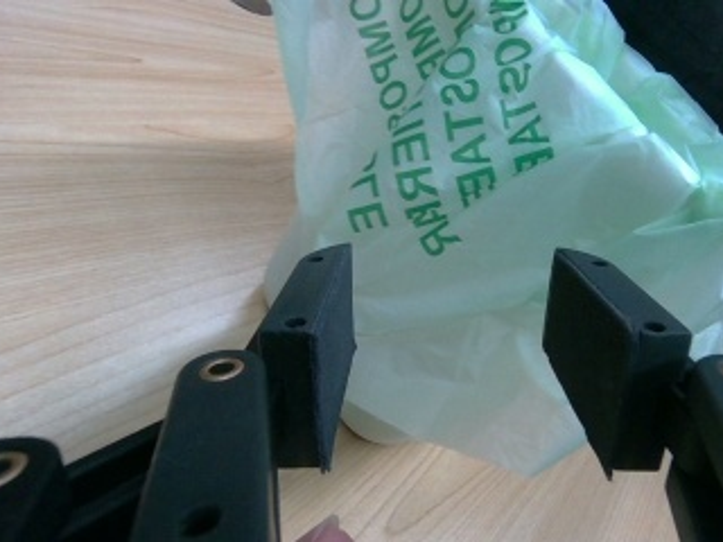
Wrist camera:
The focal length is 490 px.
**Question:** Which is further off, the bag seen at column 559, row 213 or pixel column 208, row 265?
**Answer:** Pixel column 208, row 265.

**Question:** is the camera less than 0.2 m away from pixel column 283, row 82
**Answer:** No.

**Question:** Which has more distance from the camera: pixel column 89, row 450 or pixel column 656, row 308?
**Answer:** Pixel column 89, row 450.

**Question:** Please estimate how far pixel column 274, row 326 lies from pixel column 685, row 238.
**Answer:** 0.100 m.

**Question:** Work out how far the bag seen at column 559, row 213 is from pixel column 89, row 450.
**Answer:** 0.153 m.

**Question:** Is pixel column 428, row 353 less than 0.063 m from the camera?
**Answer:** No.

